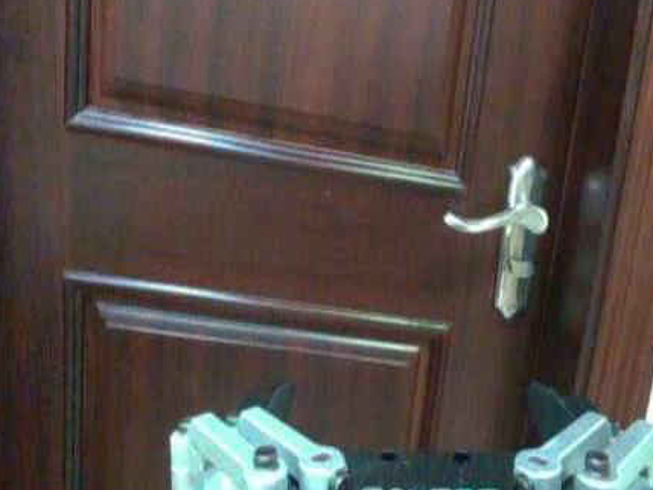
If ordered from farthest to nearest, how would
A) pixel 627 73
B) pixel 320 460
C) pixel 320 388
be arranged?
pixel 320 388 → pixel 627 73 → pixel 320 460

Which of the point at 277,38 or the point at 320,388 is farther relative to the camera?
the point at 320,388

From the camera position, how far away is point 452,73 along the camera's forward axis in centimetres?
53.2

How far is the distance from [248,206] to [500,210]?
0.288 metres

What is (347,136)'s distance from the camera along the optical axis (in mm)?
548

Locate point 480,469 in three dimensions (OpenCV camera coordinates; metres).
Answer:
(0.042, 0.046, 0.130)

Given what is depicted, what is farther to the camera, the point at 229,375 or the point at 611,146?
the point at 229,375

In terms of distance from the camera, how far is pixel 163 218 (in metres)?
0.569

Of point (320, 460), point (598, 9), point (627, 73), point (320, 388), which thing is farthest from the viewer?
point (320, 388)

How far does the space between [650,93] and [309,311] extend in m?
0.395

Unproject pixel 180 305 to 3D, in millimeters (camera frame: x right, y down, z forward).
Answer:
(-163, 51, 586)

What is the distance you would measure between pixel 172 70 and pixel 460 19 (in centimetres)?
31.3

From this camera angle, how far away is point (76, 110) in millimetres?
552

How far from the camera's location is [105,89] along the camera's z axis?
54.9 centimetres

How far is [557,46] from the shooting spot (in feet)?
1.706

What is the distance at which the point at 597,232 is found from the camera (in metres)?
0.471

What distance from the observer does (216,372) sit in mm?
600

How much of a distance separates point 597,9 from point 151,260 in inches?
21.00

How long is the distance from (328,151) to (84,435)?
0.382 meters

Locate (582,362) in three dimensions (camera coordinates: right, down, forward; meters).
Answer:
(0.266, 0.092, 0.484)

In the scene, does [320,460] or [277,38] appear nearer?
[320,460]

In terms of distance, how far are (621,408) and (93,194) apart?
583 millimetres

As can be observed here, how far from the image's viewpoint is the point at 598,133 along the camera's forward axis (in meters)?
0.479
